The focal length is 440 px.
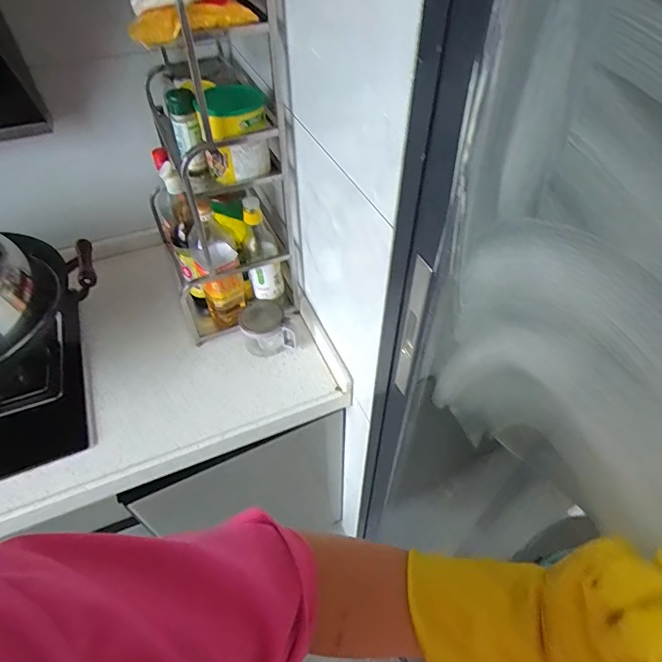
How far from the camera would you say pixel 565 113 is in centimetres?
24.2

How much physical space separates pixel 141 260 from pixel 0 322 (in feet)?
1.287

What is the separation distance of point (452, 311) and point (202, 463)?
539mm

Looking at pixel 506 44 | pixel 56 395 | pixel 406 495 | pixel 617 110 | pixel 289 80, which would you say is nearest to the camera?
pixel 617 110

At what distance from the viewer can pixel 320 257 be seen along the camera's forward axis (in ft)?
2.640

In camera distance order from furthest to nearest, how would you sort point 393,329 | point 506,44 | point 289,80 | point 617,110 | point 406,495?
1. point 406,495
2. point 289,80
3. point 393,329
4. point 506,44
5. point 617,110

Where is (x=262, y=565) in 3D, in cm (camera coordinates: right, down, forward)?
(-4.7, 16.1, 30.2)

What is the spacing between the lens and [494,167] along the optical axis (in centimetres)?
30.4

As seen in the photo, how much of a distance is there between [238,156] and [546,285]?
504 mm

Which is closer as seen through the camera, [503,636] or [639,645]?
[639,645]

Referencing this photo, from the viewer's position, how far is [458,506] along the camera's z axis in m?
1.166

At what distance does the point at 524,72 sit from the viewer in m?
0.258

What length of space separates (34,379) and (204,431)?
36.9 centimetres

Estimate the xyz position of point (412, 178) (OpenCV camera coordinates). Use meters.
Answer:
(0.073, -0.138, 0.397)

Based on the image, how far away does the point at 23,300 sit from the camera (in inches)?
29.31

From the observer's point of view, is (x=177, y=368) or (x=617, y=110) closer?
(x=617, y=110)

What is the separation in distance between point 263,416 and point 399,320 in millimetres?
350

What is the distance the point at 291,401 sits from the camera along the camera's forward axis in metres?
0.781

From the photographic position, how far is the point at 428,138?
355mm

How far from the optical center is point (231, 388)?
80.4cm

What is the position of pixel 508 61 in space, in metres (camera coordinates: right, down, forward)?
(0.108, -0.163, 0.267)

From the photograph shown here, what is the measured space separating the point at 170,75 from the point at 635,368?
0.837 metres

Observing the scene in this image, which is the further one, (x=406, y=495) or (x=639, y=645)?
(x=406, y=495)
